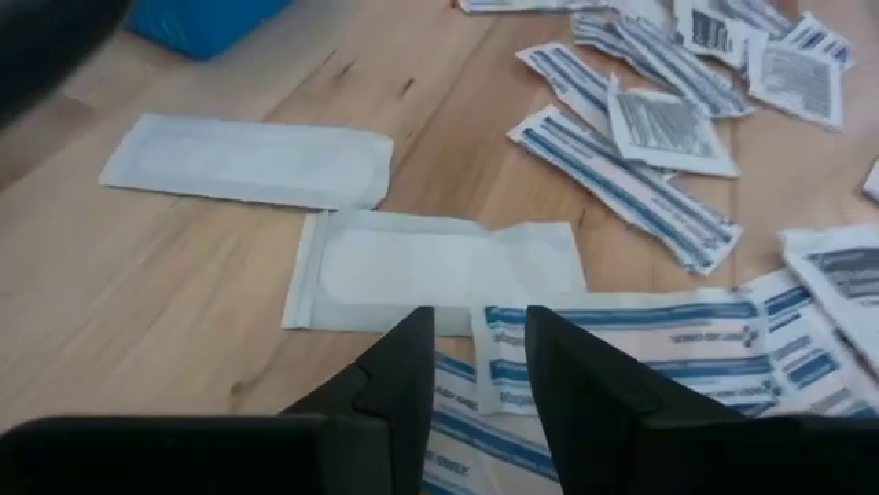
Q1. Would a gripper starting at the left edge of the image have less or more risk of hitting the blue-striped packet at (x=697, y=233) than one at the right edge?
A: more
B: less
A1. B

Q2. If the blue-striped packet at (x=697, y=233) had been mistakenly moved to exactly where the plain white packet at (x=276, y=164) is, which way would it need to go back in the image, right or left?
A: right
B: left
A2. A

